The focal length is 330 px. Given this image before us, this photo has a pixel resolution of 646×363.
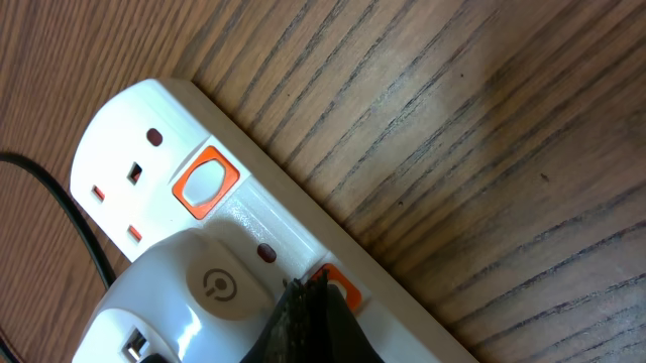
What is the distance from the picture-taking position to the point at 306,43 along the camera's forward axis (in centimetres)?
10.9

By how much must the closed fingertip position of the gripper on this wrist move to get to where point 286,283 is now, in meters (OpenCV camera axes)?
(-0.010, -0.002, 0.007)

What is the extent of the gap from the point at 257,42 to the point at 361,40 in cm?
3.8

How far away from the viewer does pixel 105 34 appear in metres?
0.141

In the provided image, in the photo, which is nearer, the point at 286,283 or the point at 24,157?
the point at 286,283

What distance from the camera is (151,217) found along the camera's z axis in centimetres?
11.8

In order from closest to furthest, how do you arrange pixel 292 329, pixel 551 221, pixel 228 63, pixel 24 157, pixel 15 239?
pixel 292 329
pixel 551 221
pixel 228 63
pixel 24 157
pixel 15 239

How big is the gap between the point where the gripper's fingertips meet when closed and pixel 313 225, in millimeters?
24

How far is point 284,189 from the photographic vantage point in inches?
4.40

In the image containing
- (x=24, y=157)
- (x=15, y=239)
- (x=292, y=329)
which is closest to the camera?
(x=292, y=329)

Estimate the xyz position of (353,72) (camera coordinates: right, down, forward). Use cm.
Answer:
(1.1, -3.5, 10.6)

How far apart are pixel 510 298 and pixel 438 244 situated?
2.7cm

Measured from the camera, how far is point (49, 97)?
0.163 metres

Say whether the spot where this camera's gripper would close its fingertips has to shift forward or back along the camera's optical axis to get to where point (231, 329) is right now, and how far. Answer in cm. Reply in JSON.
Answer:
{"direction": "back", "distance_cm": 1.7}

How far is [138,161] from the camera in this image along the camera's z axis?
0.373ft

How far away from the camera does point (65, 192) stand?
6.96 inches

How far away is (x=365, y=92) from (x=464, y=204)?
0.047 m

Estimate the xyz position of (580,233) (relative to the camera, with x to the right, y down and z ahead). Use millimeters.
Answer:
(74, 15, 92)

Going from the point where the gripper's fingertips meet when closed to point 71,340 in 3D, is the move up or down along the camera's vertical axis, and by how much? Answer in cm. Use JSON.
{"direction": "down", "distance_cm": 7.0}

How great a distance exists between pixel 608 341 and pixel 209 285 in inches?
4.57

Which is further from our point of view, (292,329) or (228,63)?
(228,63)

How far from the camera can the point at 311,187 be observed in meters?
0.120

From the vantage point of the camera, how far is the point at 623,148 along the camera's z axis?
3.32 inches

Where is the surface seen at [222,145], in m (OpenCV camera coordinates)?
(-0.032, -0.011, 0.108)

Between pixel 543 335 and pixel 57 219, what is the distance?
0.780 ft

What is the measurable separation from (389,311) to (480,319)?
0.114 ft

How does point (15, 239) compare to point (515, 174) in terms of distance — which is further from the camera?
point (15, 239)
